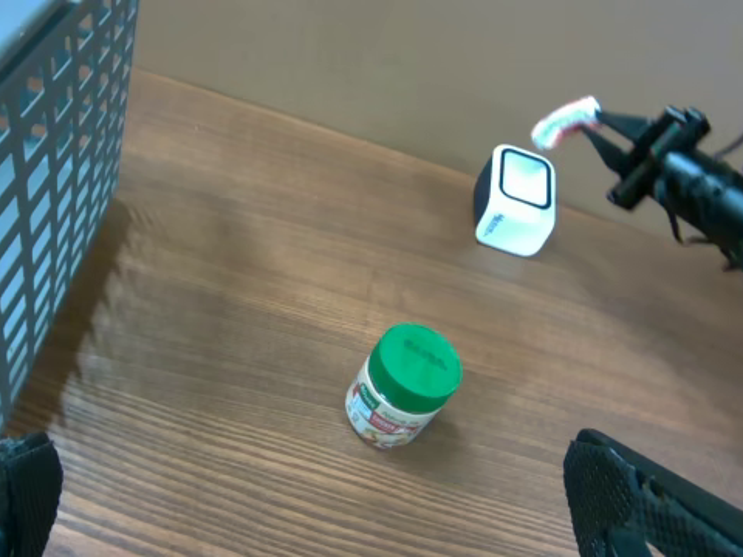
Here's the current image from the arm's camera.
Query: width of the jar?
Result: Roughly 62 mm
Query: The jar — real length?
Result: Roughly 104 mm
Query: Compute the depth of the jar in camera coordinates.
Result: Roughly 355 mm
